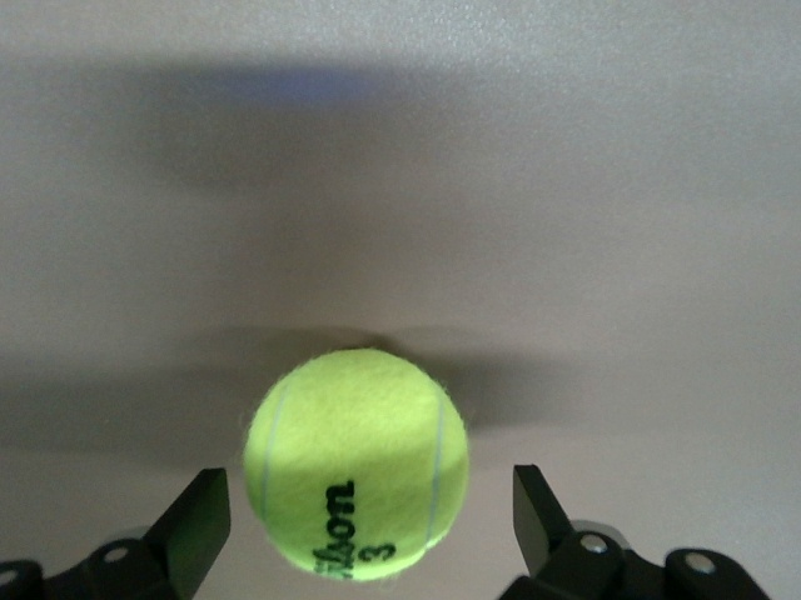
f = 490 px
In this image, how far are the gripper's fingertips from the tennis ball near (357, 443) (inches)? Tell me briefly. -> From the end effector fingertips to the tennis ball near (357, 443) it is 1.7 inches.
